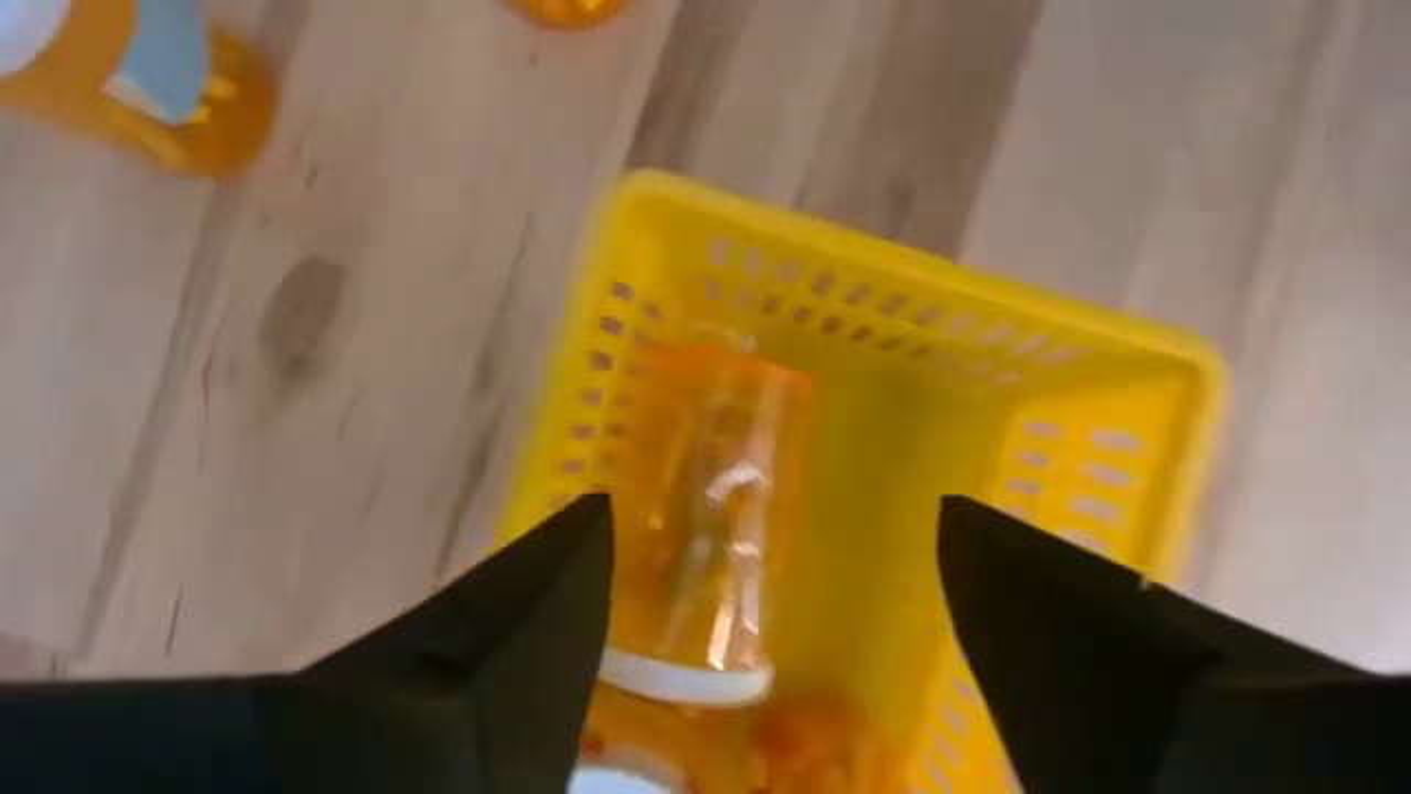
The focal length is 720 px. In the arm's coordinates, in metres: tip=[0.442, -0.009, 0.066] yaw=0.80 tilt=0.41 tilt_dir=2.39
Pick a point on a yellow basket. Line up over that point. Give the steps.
Yellow basket: at (1017, 398)
Going straight down, the gripper lands at: (772, 499)
Gap right in the picture ≈ 0.060 m
Gap up in the picture ≈ 0.022 m
Picture right, in the arm's axes = (cos(yaw), sin(yaw)) = (cos(0.80), sin(0.80)) = (0.697, 0.717)
Picture up, in the arm's axes = (-sin(yaw), cos(yaw)) = (-0.717, 0.697)
Move = gap right × picture right + gap up × picture up = 0.060 × (0.697, 0.717) + 0.022 × (-0.717, 0.697) = (0.026, 0.058) m
Goal = tip + move = (0.442, -0.009) + (0.026, 0.058) = (0.468, 0.049) m
Distance to move = √(0.026² + 0.058²) = 0.064 m
Lined up already (within 0.02 m)? 0.064 ≥ 0.02, so no
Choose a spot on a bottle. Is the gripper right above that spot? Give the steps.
Bottle: at (120, 69)
Going straight down, the gripper lands at: (772, 499)
Gap right in the picture ≈ -0.126 m
Gap up in the picture ≈ 0.082 m
Picture right, in the arm's axes = (cos(yaw), sin(yaw)) = (cos(0.80), sin(0.80)) = (0.697, 0.717)
Picture up, in the arm's axes = (-sin(yaw), cos(yaw)) = (-0.717, 0.697)
Move = gap right × picture right + gap up × picture up = -0.126 × (0.697, 0.717) + 0.082 × (-0.717, 0.697) = (-0.147, -0.033) m
Goal = tip + move = (0.442, -0.009) + (-0.147, -0.033) = (0.295, -0.042) m
Distance to move = √((-0.147)² + (-0.033)²) = 0.151 m
Lined up (within 0.02 m)? 0.151 ≥ 0.02, so no
